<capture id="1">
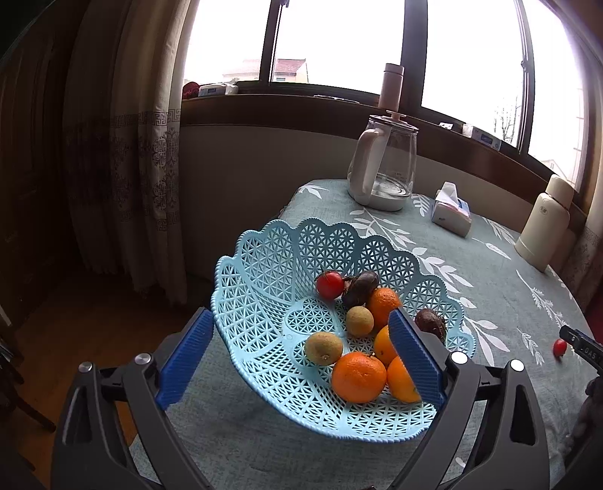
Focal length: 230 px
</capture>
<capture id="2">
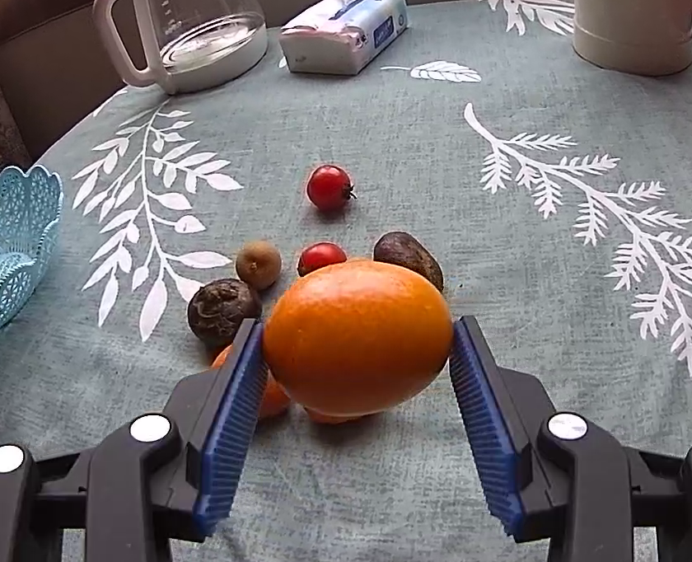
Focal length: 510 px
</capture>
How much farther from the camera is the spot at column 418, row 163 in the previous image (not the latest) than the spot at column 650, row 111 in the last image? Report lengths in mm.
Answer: 299
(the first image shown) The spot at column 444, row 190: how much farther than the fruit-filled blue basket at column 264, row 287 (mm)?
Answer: 281
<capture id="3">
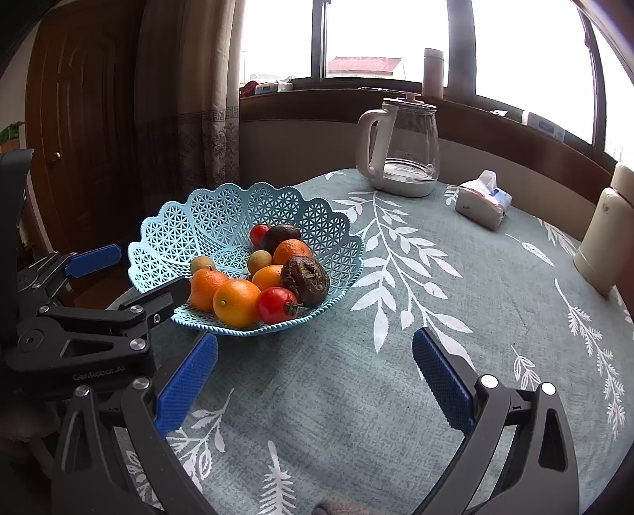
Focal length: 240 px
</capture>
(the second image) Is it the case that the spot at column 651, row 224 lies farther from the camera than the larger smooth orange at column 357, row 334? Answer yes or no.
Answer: Yes
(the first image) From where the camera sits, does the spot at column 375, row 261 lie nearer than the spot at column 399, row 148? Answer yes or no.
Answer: Yes
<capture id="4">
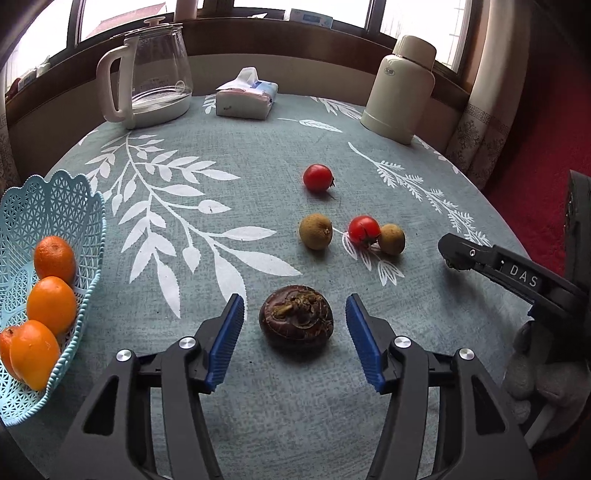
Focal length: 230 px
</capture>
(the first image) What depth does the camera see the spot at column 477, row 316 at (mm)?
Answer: 228
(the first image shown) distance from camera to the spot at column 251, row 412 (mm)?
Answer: 126
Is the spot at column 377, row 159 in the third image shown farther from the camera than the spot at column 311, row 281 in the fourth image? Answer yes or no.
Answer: Yes
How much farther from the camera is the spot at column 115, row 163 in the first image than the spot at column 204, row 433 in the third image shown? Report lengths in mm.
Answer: 534
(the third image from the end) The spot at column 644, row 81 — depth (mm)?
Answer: 354
